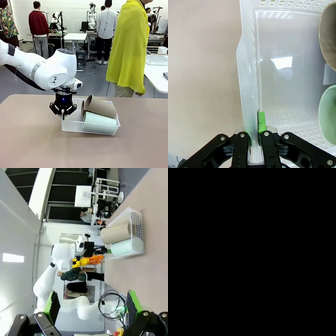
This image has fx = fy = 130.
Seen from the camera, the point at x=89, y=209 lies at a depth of 3.33m.
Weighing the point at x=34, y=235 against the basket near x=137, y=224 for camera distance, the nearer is the basket near x=137, y=224.
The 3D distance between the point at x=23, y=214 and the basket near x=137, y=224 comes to 3.16m.
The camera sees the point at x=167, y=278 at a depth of 0.34m.
